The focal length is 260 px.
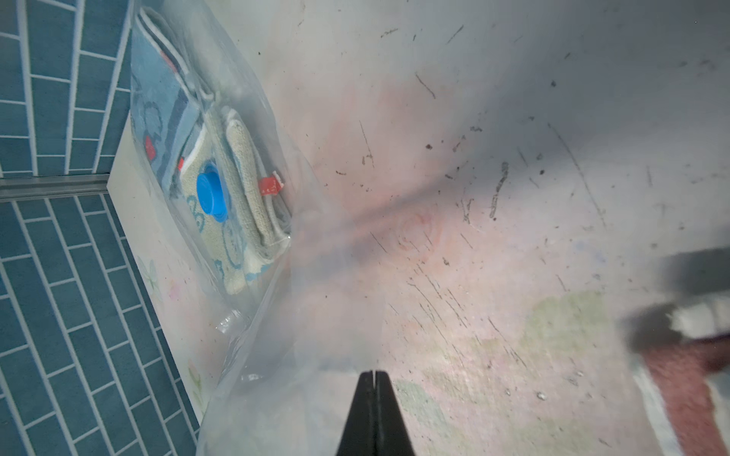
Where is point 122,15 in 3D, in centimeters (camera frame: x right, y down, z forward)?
(-29.6, -24.8, 30.9)

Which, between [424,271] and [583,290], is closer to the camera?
[583,290]

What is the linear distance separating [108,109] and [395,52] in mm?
537

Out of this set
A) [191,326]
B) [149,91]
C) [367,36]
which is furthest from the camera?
[191,326]

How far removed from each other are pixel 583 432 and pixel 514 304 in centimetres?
7.3

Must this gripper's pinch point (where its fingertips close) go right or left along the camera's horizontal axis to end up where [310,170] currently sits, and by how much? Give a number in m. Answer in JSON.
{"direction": "left", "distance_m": 0.048}

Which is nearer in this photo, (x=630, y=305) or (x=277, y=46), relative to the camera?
(x=630, y=305)

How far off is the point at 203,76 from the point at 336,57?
0.442ft

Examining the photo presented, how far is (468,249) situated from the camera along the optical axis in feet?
0.50

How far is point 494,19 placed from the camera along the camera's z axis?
0.400 feet

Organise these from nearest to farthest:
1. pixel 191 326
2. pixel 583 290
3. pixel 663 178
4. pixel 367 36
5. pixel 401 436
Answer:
1. pixel 401 436
2. pixel 663 178
3. pixel 583 290
4. pixel 367 36
5. pixel 191 326

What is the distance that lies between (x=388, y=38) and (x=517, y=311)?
166mm

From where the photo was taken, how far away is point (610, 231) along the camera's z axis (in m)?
0.12

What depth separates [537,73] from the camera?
0.385 feet

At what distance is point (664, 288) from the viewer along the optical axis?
4.28 inches

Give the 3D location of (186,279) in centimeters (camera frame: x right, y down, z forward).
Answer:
(-30.6, 6.7, 42.8)

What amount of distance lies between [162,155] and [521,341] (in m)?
0.36

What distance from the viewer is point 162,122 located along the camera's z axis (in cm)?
25.5

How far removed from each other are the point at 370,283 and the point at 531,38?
6.38 inches

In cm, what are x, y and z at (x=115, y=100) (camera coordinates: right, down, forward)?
(-41.1, -20.5, 41.5)

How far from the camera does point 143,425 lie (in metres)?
0.55

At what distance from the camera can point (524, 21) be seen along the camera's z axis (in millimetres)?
116

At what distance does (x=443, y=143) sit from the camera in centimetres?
14.7

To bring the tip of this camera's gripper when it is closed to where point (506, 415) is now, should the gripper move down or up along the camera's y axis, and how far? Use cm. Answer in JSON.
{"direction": "down", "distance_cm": 5.5}

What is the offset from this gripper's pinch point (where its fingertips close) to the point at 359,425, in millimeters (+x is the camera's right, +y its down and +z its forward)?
(-3, -3, -27)

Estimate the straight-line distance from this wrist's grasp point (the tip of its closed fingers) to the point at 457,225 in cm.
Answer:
9.6

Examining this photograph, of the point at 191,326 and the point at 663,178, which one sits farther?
the point at 191,326
